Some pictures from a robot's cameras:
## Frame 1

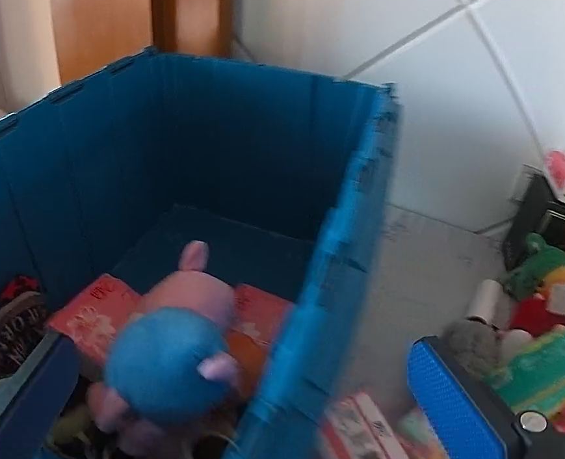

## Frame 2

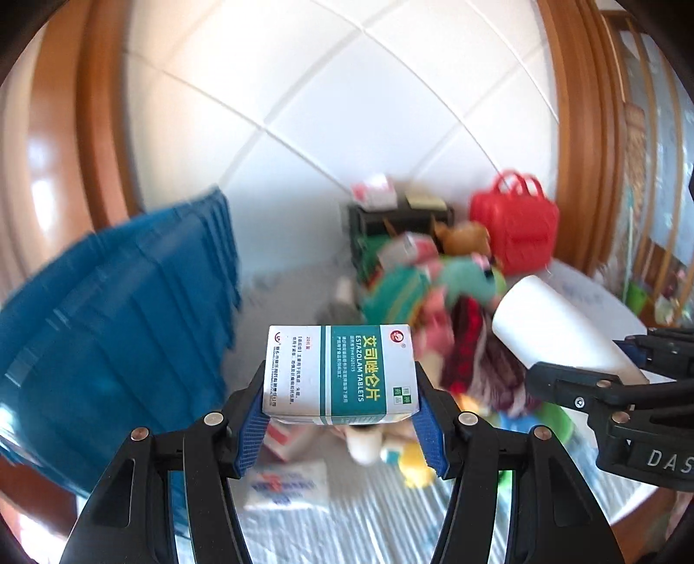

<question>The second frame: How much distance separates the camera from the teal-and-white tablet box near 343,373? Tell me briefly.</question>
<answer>Around 9.5 centimeters.</answer>
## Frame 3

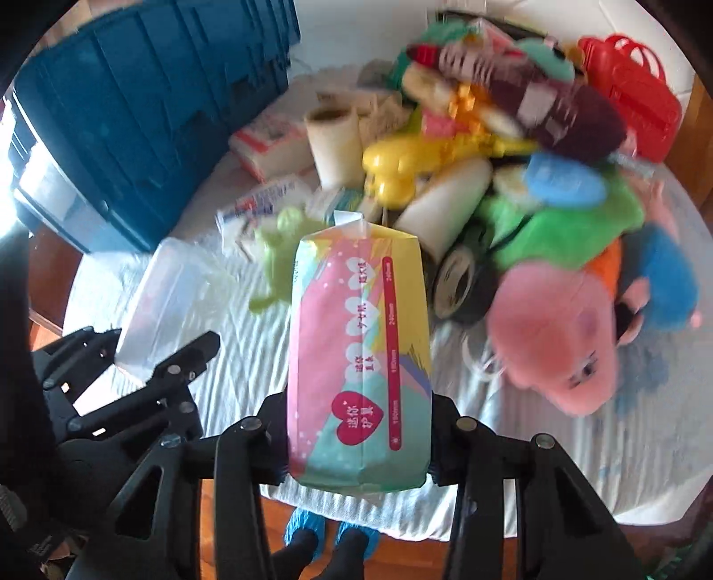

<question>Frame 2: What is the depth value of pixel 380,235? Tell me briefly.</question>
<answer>Somewhere near 67.2 centimeters.</answer>
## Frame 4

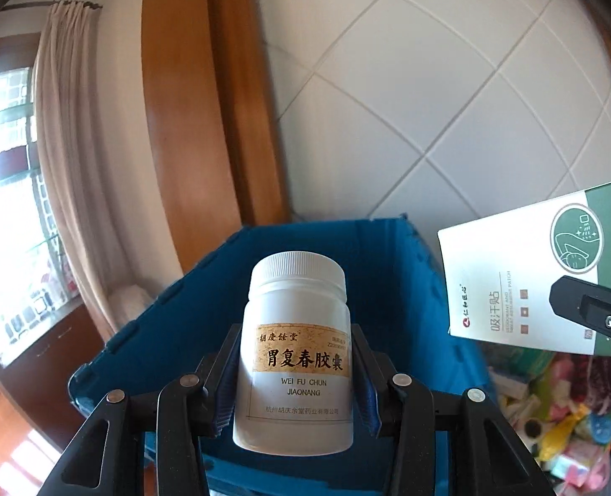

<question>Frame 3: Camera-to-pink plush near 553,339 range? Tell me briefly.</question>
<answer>Around 12.0 centimeters.</answer>
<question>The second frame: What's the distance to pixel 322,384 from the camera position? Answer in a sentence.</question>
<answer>It's about 9.3 centimeters away.</answer>
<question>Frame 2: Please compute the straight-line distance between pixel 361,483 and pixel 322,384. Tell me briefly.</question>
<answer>About 28.3 centimeters apart.</answer>
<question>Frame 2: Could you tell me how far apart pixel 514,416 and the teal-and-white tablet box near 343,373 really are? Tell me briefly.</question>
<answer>About 25.5 centimeters apart.</answer>
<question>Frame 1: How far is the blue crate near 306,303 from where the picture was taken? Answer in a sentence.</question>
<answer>The blue crate near 306,303 sits about 21.2 centimeters away.</answer>
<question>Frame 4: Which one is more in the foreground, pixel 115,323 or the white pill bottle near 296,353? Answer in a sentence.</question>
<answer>That would be the white pill bottle near 296,353.</answer>
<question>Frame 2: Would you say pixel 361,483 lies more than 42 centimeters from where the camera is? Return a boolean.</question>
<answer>false</answer>
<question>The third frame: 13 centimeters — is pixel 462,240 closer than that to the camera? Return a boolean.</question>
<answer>false</answer>
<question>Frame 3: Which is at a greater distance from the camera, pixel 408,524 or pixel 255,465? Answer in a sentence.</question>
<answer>Pixel 408,524 sits farther back.</answer>
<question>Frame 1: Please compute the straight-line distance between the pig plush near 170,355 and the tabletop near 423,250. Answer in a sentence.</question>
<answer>It's about 58.8 centimeters.</answer>
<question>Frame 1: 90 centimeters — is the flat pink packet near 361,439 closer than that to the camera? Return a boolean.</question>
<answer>true</answer>
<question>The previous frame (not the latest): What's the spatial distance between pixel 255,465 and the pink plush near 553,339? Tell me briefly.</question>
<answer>Straight line: 14.9 centimeters.</answer>
